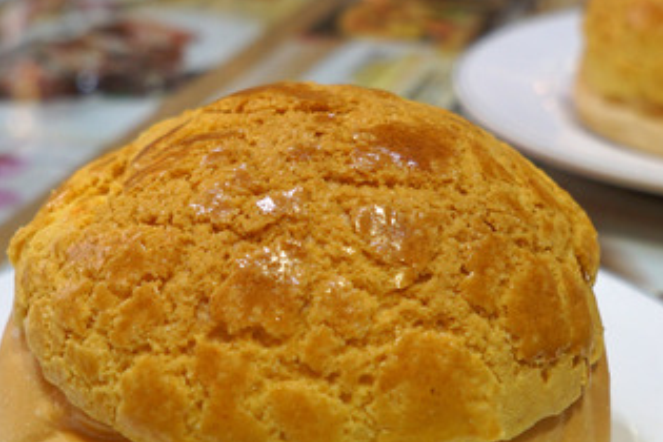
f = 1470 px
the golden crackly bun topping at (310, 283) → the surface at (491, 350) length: 3.2 cm
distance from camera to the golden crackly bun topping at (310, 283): 24.7 cm
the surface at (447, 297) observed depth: 24.8 cm
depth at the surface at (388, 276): 24.8 cm
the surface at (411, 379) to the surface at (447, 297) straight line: 1.6 cm
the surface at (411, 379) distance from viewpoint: 24.2 cm
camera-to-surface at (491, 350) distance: 24.7 cm
